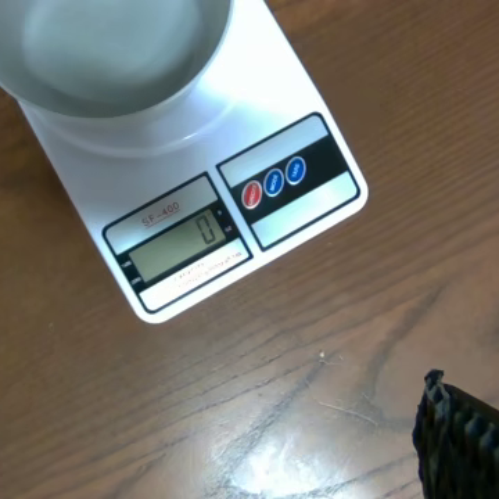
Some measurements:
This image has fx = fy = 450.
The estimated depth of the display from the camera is 25.1 centimetres.
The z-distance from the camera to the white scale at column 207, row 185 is 25.0 centimetres.
